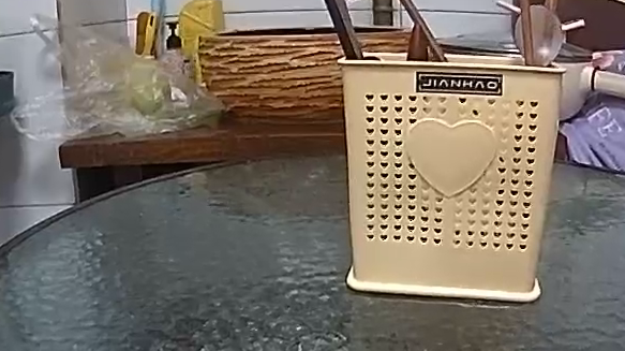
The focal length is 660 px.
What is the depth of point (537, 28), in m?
0.391
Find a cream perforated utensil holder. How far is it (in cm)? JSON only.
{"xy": [448, 178], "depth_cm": 40.0}
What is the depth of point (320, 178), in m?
0.731
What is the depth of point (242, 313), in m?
0.427
